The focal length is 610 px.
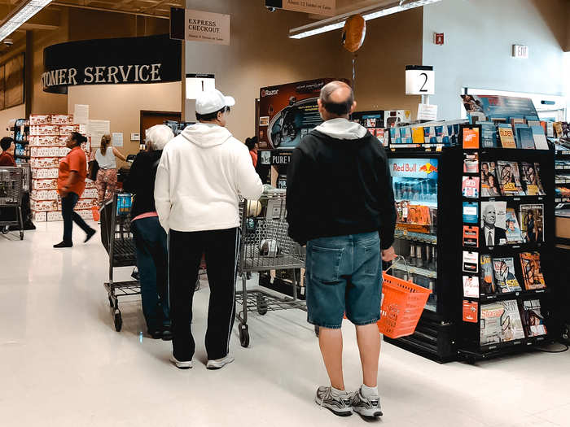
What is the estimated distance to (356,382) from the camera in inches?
146

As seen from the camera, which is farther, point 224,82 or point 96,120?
point 96,120

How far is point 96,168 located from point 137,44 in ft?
11.7

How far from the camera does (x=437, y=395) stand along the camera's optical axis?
353 centimetres

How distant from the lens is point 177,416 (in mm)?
3209

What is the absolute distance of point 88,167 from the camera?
12.9m

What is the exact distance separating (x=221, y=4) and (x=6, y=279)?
6.90 meters

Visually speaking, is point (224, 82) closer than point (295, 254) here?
No

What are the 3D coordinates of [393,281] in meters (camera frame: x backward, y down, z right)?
(-3.82, 0.43, 0.68)

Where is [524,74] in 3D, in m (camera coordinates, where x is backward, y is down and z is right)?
(-11.62, -2.67, 4.59)

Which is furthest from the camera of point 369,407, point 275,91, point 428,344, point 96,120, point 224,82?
point 96,120

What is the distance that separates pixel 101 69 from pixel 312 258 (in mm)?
11461

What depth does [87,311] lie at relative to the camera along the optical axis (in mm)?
5379

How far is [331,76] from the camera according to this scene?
1313 centimetres

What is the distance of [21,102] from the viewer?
19.3m

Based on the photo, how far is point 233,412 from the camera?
10.7 feet

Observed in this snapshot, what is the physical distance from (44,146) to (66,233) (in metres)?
4.25

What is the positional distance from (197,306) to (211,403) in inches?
91.6

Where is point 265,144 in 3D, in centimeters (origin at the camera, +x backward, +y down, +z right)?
(-756, -86, -24)

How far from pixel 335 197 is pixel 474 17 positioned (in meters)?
9.24

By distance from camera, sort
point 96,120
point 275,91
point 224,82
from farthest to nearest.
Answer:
point 96,120 > point 224,82 > point 275,91

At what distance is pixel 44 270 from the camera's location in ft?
23.7
